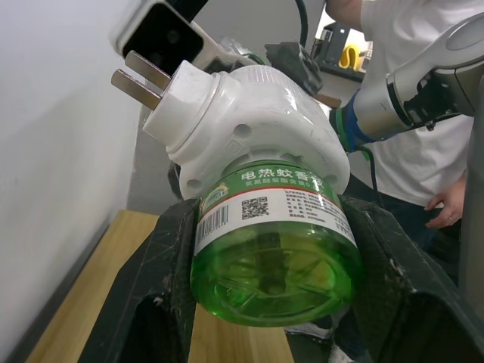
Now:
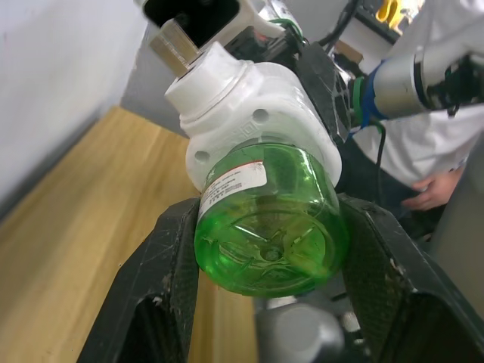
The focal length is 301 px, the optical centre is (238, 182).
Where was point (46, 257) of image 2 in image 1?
out of view
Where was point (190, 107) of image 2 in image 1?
moved
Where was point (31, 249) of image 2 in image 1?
out of view
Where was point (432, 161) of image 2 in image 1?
[438, 176]
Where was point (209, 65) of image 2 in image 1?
moved
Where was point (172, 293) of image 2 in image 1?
on the gripper
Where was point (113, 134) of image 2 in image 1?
[124, 236]
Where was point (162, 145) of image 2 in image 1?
hidden
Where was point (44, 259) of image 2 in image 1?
out of view
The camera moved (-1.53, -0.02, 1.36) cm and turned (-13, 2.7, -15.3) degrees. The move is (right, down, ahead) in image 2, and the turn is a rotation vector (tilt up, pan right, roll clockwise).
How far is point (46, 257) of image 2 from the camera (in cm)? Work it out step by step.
Match in image 1: out of view, so can't triangulate
Depth by eye: about 29.2 cm
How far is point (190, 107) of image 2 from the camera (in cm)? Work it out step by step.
Match in image 1: it moved, so can't triangulate
Depth by eye: about 10.5 cm
